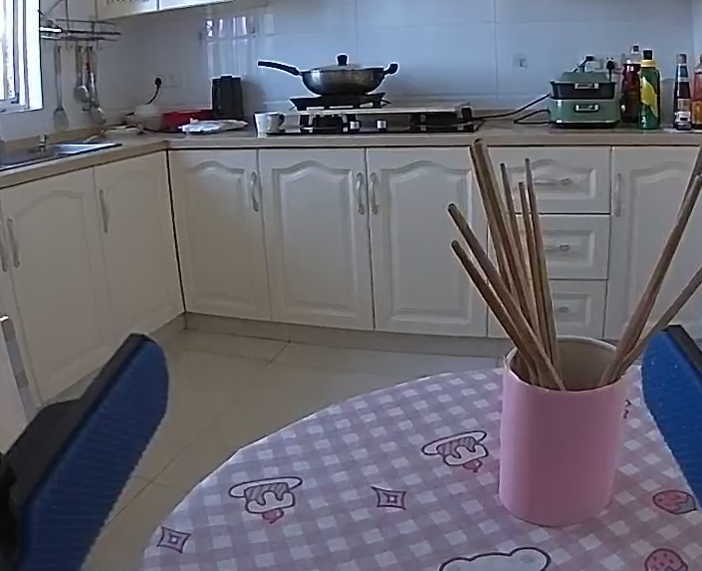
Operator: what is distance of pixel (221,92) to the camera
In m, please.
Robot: I'd estimate 2.58 metres.
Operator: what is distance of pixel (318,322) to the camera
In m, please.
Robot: I'd estimate 2.32 metres.
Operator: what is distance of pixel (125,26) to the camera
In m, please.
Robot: I'd estimate 2.68 metres.
